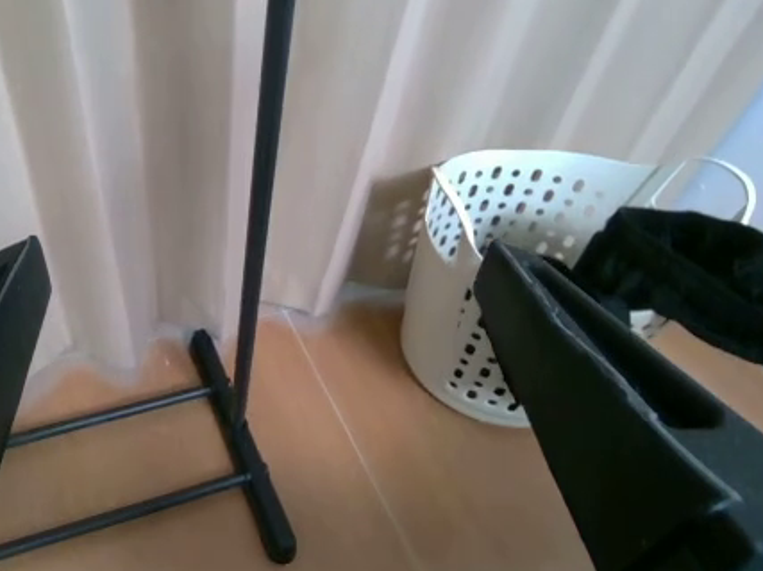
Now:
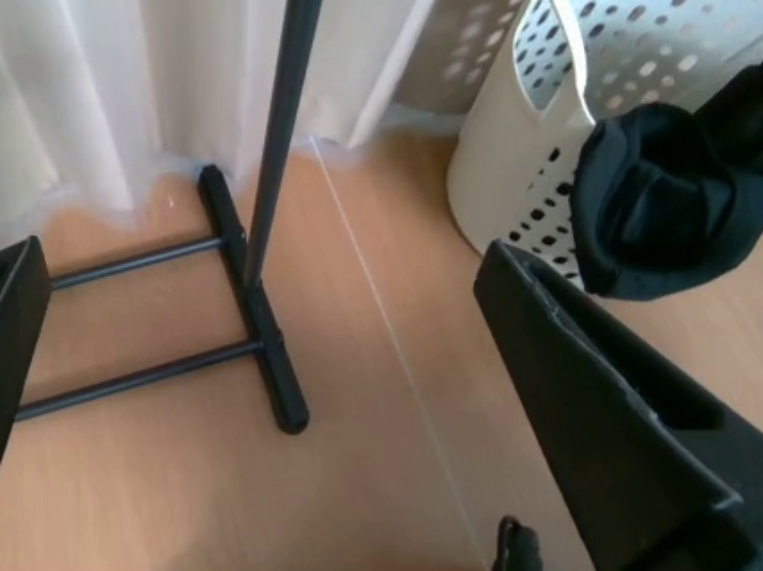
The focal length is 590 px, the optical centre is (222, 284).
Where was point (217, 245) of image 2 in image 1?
[206, 393]
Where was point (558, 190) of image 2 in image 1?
[478, 324]
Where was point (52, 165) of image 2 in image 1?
[68, 326]
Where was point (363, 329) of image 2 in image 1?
[340, 464]
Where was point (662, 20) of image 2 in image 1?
[540, 212]
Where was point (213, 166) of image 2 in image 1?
[203, 331]
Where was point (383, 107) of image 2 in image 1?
[339, 282]
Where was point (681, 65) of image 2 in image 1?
[565, 243]
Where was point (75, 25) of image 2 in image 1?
[103, 205]
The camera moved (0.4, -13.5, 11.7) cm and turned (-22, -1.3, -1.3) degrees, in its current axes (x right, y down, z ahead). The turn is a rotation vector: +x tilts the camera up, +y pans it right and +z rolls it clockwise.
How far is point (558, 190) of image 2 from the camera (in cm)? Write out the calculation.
Match in image 1: (478, 324)
Lens distortion: small
Corrected for the turn = (478, 324) rotated by (22, 1.3, 1.3) degrees = (509, 97)
Parallax in y = 97 - 190 = -93 px
Pixels from centre = 97 - 284 = -187 px
Depth = (focal length · move down - pixels from centre · move ahead) / parallax = (590 · (-13.5) - (-187) · 11.7) / (-93) = (-7965 - (-2187.9)) / (-93) = -5777.1 / (-93) = 62.1 cm
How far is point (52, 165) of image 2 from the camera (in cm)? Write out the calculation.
Match in image 1: (68, 326)
Lens distortion: small
Corrected for the turn = (68, 326) rotated by (22, 1.3, 1.3) degrees = (77, 90)
Parallax in y = 90 - 165 = -75 px
Pixels from centre = 90 - 284 = -194 px
Depth = (focal length · move down - pixels from centre · move ahead) / parallax = (590 · (-13.5) - (-194) · 11.7) / (-75) = (-7965 - (-2269.8)) / (-75) = -5695.2 / (-75) = 75.9 cm
